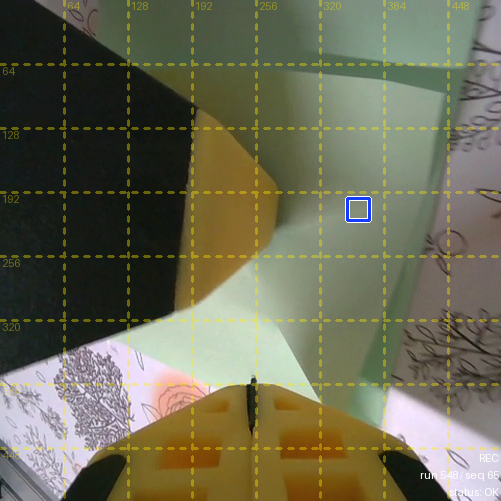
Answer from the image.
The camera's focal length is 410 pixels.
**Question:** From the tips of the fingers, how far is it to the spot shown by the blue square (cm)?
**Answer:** From the fingertips, the distance to the spot shown by the blue square comes to 5.2 centimetres.

